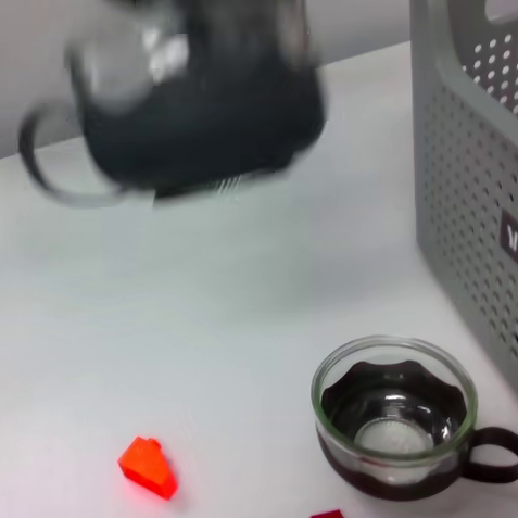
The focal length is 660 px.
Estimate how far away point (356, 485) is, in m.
0.315
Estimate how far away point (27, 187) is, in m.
0.632
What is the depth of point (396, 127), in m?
0.567
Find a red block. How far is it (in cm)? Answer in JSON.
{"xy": [144, 465], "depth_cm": 34.9}
